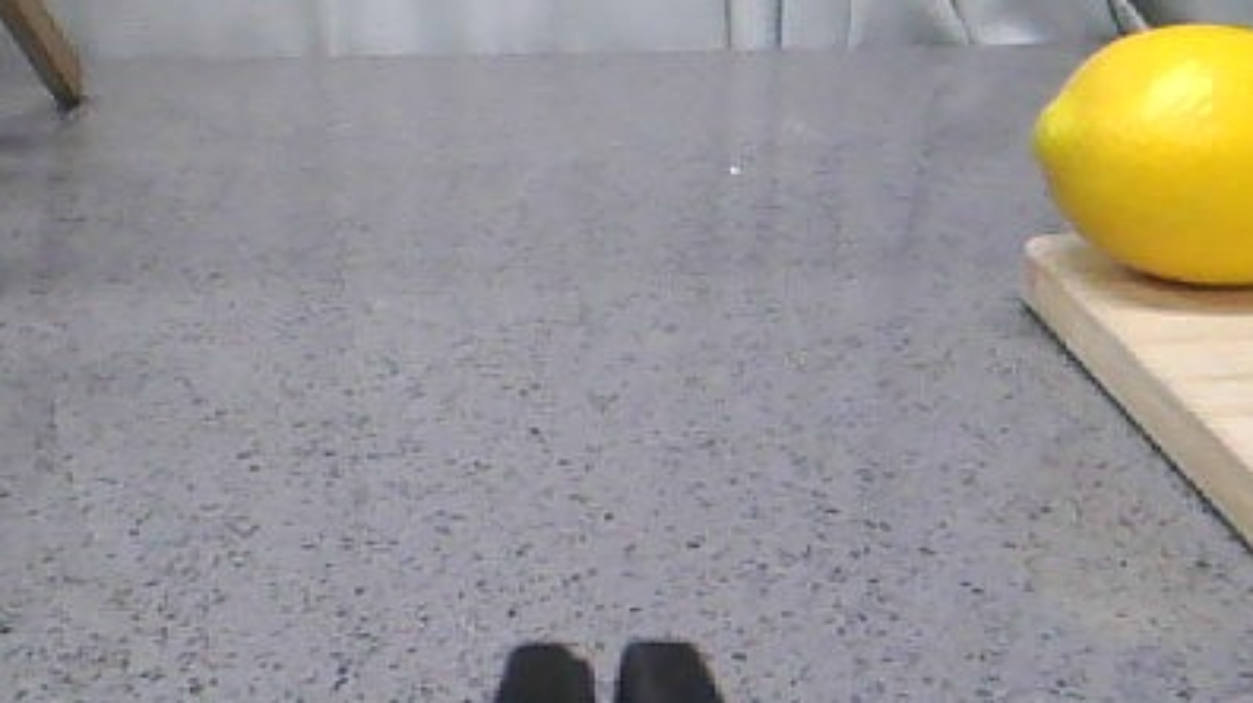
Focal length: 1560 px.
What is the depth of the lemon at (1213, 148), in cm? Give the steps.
True size ≈ 6.2 cm
Opposite edges: (1213, 26), (1213, 283)
Size in the image = 283 - 26 = 257 px
Distance from the camera = focal length × true size / size in the image = 1560 × 6.2 / 257 = 37.6 cm
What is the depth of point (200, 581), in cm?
31.3
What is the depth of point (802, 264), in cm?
47.6
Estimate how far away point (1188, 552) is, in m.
0.317
